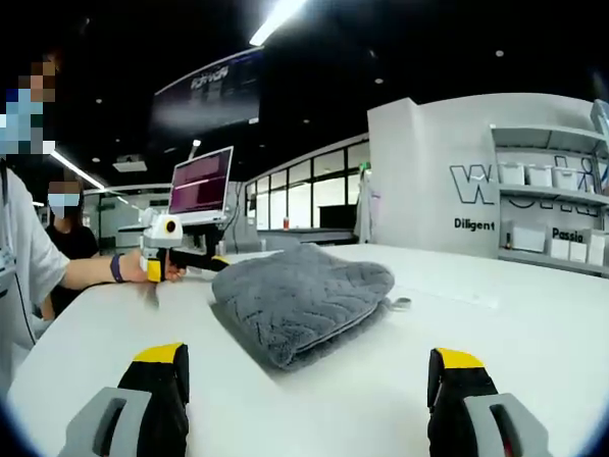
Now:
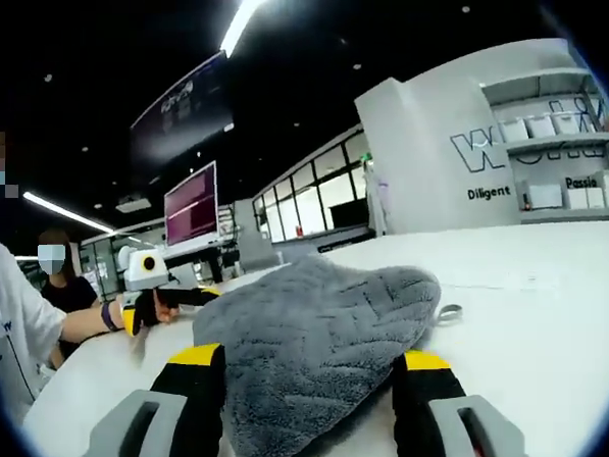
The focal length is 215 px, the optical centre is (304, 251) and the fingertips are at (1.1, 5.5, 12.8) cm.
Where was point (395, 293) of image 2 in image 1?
[365, 276]
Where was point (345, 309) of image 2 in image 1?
[333, 280]
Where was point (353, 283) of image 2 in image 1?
[340, 266]
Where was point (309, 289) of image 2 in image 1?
[311, 266]
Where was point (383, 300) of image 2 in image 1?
[357, 278]
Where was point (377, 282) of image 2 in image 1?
[355, 268]
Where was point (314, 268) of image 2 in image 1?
[315, 254]
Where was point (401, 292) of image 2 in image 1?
[369, 276]
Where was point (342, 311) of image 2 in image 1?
[331, 280]
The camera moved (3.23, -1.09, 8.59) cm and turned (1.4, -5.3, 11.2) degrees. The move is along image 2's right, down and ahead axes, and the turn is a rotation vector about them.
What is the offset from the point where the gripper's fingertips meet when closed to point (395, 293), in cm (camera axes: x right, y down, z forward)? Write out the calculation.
Match in image 1: (365, 276)
Lens distortion: small
Corrected for the turn = (365, 276) rotated by (-1.4, 5.3, -11.2) degrees = (392, 267)
Shift in y = 267 - 293 = -26 px
Pixels from centre = 267 - 251 = 16 px
Depth = (focal length * move down - pixels from centre * move ahead) / shift = (215 * (-1.09) - 16 * 8.59) / (-26) = (-234.35 - 137.44) / (-26) = -371.79 / (-26) = 14.3 cm
Right of the camera ≈ 6.5 cm
Down from the camera ≈ 3.0 cm
From the fingertips = (right, down, depth) - fingertips = (6.5, 3.0, 14.3) - (1.1, 5.5, 12.8) = (5.4, -2.5, 1.5) cm
If I closed now, would that point be between the fingertips? no
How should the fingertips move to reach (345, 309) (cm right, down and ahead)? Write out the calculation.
Match in image 1: (333, 280)
Lens distortion: small
Corrected for the turn = (333, 280) rotated by (-1.4, 5.3, -11.2) degrees = (359, 278)
Shift in y = 278 - 309 = -31 px
Pixels from centre = 278 - 251 = 27 px
Depth = (focal length * move down - pixels from centre * move ahead) / shift = (215 * (-1.09) - 27 * 8.59) / (-31) = (-234.35 - 231.93) / (-31) = -466.28 / (-31) = 15.0 cm
Right of the camera ≈ 2.9 cm
Down from the camera ≈ 4.2 cm
From the fingertips = (right, down, depth) - fingertips = (2.9, 4.2, 15.0) - (1.1, 5.5, 12.8) = (1.8, -1.3, 2.2) cm
If I closed now, would that point be between the fingertips? no
